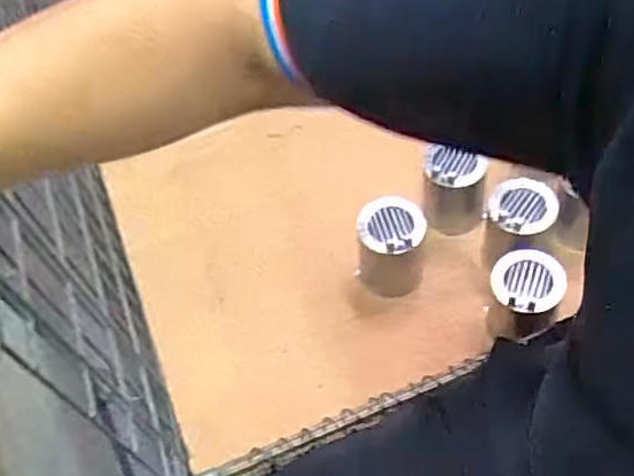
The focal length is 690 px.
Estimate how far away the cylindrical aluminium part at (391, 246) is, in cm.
92.1
